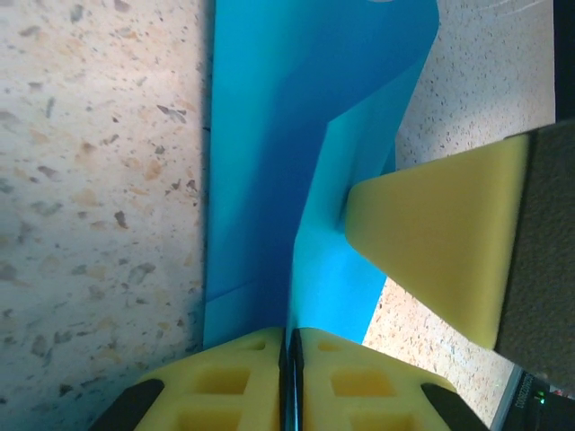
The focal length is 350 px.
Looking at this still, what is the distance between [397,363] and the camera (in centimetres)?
6.9

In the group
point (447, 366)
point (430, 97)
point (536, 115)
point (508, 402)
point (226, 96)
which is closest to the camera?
point (226, 96)

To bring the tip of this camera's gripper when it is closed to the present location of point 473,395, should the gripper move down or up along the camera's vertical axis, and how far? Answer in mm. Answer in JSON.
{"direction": "down", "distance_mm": 87}

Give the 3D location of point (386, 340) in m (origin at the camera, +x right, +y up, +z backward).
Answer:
(0.042, -0.054, -0.149)

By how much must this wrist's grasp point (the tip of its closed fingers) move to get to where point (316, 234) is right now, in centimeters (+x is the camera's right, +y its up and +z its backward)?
(0.8, 2.8, -1.6)

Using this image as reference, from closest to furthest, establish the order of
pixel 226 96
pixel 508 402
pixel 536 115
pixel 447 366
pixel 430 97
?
pixel 226 96
pixel 430 97
pixel 447 366
pixel 508 402
pixel 536 115

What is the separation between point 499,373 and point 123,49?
1.100 ft

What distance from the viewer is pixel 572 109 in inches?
18.10

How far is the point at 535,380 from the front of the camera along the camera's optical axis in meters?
0.33

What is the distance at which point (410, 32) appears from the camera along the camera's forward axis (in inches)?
5.71

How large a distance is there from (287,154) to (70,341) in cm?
6.8

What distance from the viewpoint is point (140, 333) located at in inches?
2.90

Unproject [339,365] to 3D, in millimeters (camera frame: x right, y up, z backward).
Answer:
(10, -30, -69)

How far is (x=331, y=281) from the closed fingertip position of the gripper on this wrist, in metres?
0.03

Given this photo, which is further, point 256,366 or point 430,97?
point 430,97

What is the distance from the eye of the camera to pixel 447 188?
63 mm

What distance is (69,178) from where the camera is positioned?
6.4 centimetres

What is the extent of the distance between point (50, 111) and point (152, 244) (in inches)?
1.23

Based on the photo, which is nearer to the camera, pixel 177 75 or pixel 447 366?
pixel 177 75

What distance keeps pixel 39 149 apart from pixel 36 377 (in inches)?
1.58

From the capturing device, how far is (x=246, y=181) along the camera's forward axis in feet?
0.30

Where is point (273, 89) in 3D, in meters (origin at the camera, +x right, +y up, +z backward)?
(-0.004, 0.035, -0.097)

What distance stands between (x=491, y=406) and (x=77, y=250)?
0.31 m

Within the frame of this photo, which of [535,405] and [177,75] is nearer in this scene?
[177,75]

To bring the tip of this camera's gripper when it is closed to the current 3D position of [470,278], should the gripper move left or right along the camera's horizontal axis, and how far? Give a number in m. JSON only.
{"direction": "right", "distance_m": 0.030}

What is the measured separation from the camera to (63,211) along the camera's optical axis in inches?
2.49

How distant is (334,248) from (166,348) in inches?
2.42
